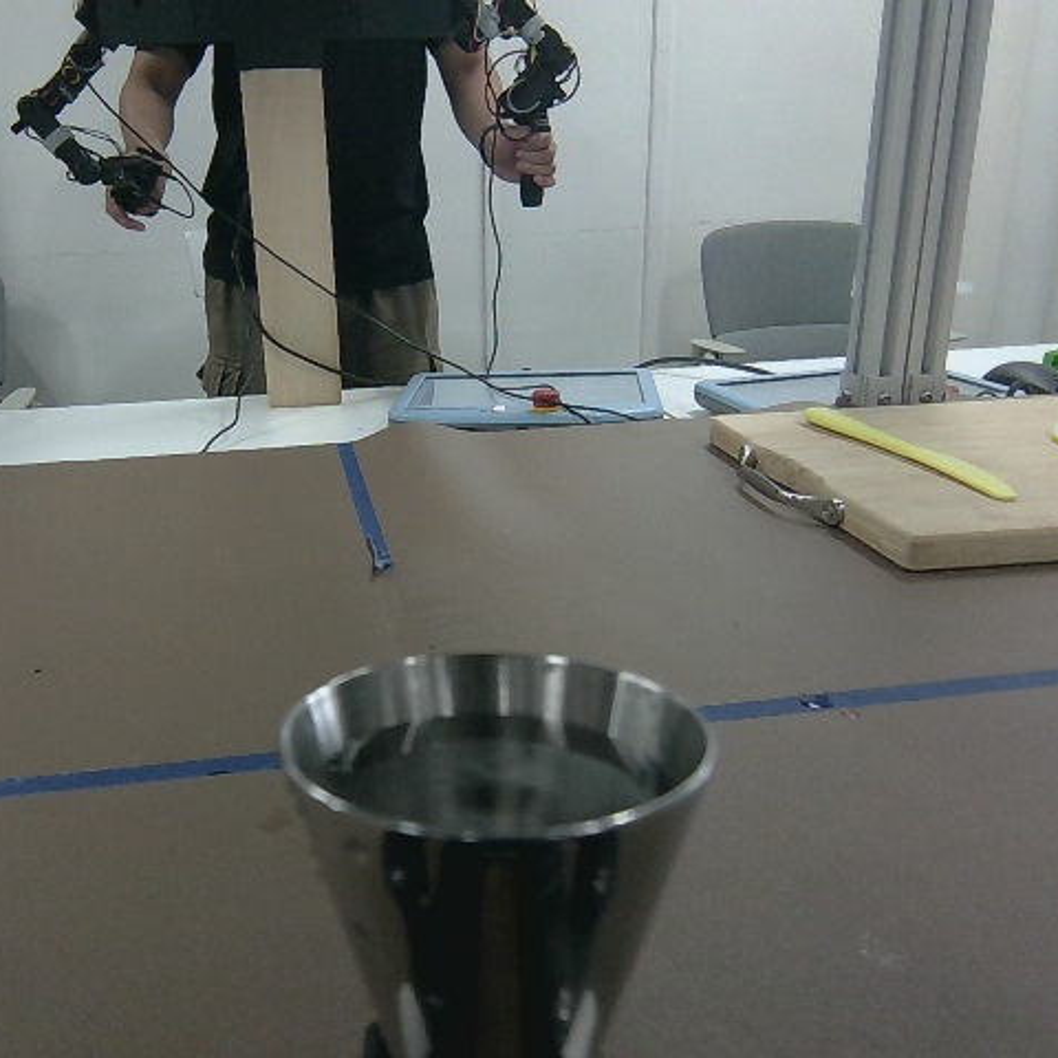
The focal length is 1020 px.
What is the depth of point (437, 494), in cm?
59.7
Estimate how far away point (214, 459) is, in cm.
68.6
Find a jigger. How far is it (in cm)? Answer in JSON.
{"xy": [499, 803], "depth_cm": 20.4}
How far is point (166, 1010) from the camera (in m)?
0.24
